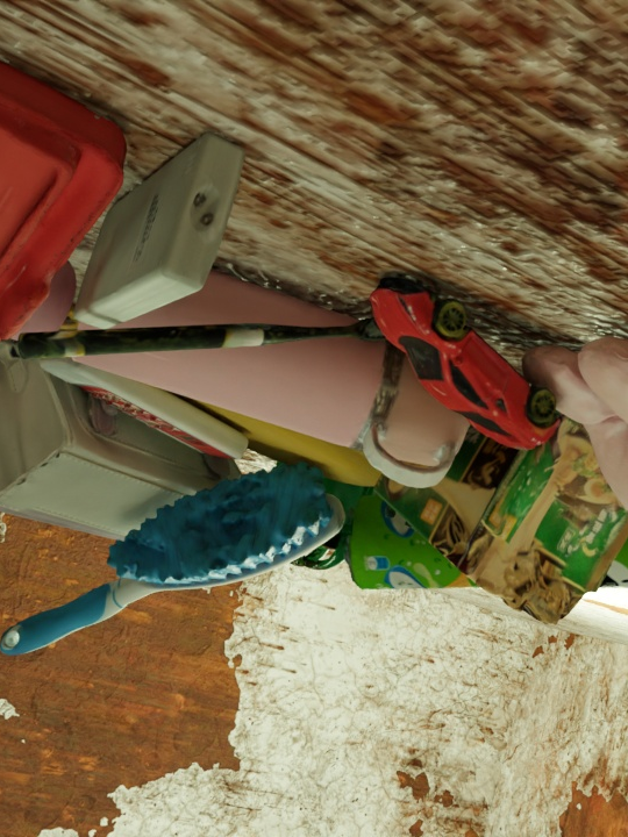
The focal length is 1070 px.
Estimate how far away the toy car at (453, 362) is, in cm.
48.6
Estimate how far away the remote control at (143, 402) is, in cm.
66.8
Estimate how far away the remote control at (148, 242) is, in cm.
42.7
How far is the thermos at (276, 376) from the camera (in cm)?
53.5
